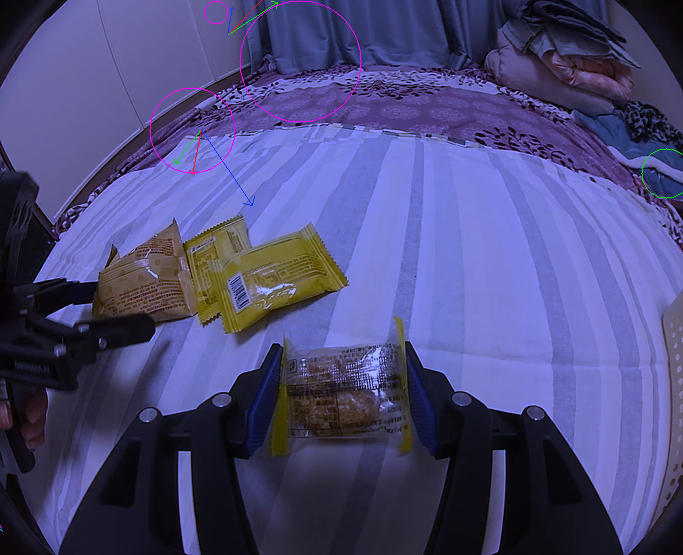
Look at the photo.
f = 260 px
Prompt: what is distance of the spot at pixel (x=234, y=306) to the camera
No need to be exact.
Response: It's about 14 centimeters away.

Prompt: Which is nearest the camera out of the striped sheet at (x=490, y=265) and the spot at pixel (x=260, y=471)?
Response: Pretty sure it's the spot at pixel (x=260, y=471).

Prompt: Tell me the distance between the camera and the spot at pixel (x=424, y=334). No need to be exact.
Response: I'd estimate 13 centimeters.

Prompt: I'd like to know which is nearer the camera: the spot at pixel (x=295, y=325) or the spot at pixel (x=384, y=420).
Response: The spot at pixel (x=384, y=420) is closer to the camera.

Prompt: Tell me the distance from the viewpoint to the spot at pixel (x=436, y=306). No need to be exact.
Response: Roughly 14 centimeters.

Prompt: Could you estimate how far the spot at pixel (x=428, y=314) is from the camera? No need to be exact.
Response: Somewhere near 14 centimeters.

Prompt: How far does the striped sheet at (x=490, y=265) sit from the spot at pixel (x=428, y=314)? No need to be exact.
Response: Just about 6 centimeters.

